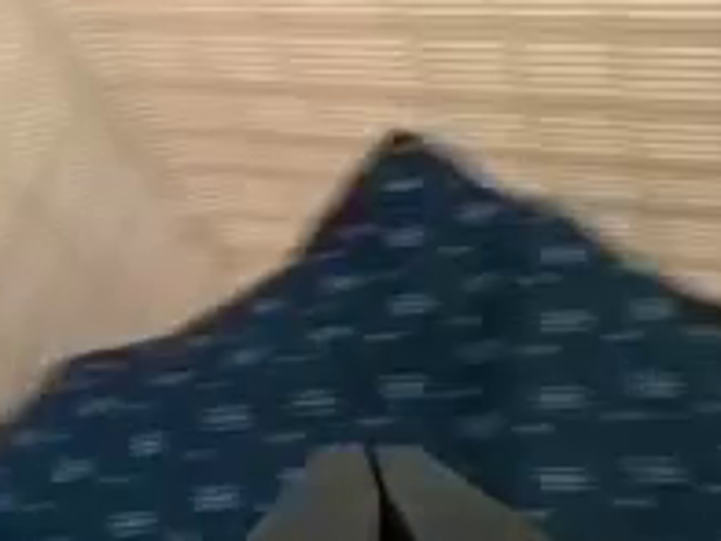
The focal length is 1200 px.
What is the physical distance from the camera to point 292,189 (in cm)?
36.6

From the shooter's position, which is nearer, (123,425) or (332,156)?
(123,425)

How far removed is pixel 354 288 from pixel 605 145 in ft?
0.329

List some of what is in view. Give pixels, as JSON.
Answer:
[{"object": "trousers", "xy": [546, 494]}]

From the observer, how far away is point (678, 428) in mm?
195

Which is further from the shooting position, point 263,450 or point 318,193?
point 318,193

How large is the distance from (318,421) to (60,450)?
5.2 centimetres

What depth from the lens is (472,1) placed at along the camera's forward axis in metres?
0.274

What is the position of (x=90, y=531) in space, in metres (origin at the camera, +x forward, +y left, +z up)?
(0.211, 0.049, -0.047)

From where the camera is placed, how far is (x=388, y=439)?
0.206 metres

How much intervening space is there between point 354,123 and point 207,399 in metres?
0.126

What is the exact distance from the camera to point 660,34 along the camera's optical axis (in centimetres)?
26.3

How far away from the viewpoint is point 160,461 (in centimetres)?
21.8

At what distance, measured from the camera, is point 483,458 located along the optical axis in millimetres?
197

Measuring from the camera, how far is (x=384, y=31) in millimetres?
293

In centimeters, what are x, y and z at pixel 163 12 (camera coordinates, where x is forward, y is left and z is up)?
(31.7, 5.3, 6.9)

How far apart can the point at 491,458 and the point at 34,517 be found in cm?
8.5
